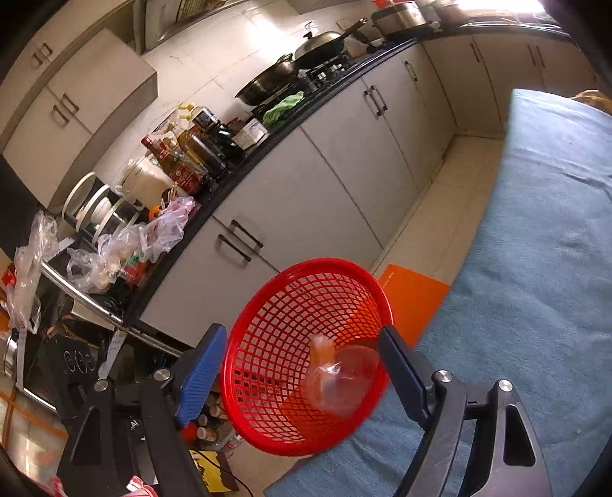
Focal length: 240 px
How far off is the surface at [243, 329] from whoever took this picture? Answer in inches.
About 11.2 in.
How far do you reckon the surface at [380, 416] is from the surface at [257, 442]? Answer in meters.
About 0.111 m.
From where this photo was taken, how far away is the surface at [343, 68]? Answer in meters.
About 0.778 m.
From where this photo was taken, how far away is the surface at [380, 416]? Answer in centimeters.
About 13.1 cm.
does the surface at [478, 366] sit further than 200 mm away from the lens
No.
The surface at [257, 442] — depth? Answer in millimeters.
About 161 mm.
